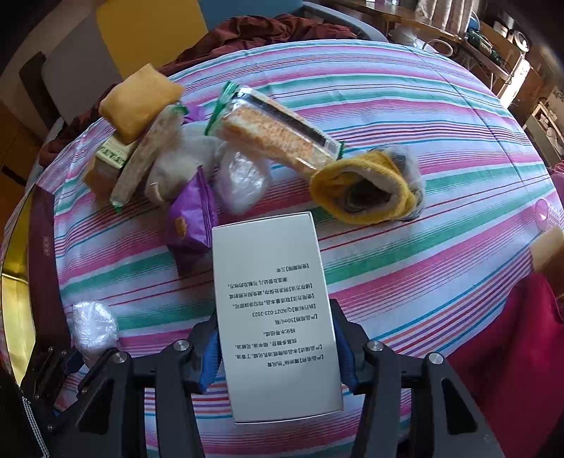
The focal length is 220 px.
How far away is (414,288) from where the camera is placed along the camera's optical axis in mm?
126

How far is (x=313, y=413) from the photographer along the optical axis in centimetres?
6.7

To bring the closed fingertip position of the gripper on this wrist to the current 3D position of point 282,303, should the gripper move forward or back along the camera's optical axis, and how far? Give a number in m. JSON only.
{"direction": "back", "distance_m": 0.043}

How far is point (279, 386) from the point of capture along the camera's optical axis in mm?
73

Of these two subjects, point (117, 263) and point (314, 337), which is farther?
point (117, 263)

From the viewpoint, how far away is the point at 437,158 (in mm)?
160

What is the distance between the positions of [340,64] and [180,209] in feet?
0.971

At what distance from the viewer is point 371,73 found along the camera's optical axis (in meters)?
0.210

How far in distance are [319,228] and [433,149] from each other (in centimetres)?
15.6

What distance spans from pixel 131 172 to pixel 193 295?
11.4 cm

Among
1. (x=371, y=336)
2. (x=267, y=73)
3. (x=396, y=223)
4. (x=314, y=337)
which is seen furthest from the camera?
(x=267, y=73)

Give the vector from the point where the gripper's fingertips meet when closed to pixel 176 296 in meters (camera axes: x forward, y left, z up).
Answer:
(0.014, 0.075, -0.001)

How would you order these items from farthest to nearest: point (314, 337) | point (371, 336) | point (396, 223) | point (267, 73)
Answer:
point (267, 73), point (396, 223), point (371, 336), point (314, 337)

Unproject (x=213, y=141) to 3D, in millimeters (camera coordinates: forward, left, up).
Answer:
(144, 48, 78)

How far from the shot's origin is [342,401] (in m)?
0.069

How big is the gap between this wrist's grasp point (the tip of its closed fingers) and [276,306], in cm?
4.5

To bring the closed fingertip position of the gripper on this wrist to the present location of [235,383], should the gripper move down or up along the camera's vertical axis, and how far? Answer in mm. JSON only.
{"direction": "down", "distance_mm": 20}

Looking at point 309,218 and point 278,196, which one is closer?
point 309,218

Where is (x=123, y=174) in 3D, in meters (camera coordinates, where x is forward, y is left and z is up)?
(0.142, 0.129, 0.060)

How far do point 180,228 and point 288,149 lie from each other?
3.37 inches

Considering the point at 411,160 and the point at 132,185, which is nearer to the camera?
the point at 411,160

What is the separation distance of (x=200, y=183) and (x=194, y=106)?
15.4cm

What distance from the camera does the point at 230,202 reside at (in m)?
0.140

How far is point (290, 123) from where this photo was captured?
0.446 ft

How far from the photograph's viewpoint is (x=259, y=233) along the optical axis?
0.316 feet

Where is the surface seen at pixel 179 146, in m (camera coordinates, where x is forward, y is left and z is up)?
(0.138, 0.072, 0.074)

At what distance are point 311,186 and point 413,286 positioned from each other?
3.86 inches
